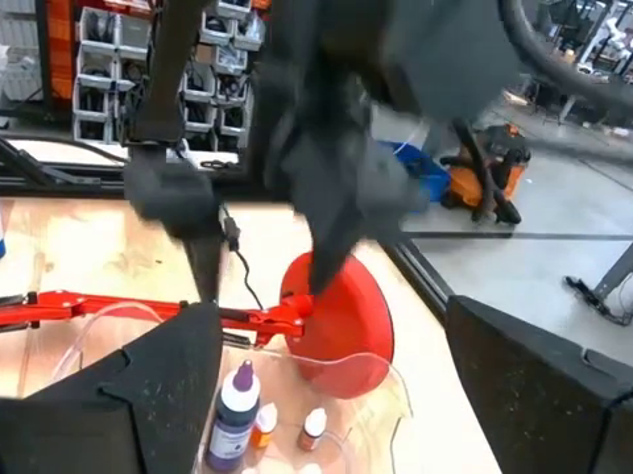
How far does the white cap at (317, 419) sit from the gripper fingertips? Reply in plain English.
Measured from the fingertips, the white cap at (317, 419) is 30.9 centimeters away.

